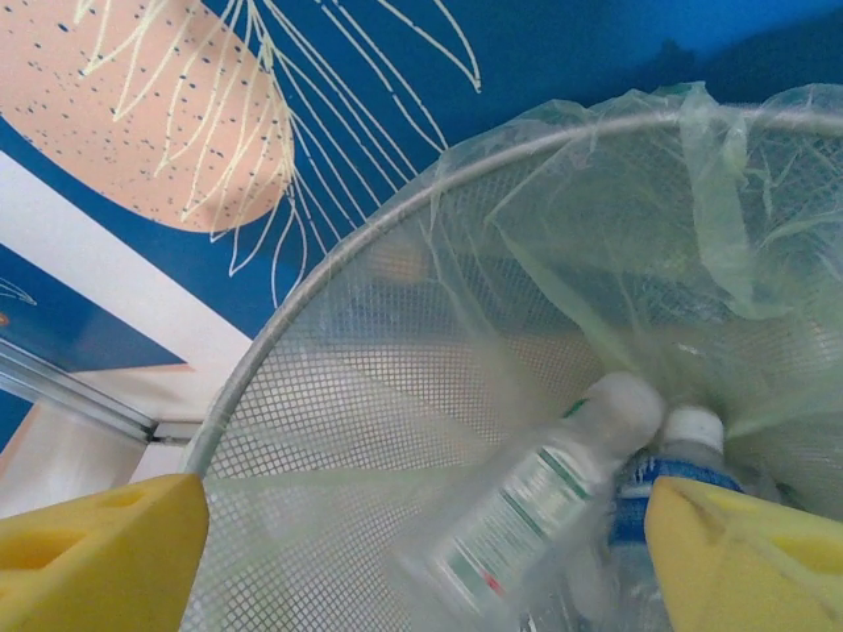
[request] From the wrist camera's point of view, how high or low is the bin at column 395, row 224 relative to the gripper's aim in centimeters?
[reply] 0.9 centimetres up
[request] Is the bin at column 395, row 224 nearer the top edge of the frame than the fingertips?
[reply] yes
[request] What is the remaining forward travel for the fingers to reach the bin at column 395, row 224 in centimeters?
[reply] 14.2 centimetres
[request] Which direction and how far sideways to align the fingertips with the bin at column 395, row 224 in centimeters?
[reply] 1.3 centimetres left
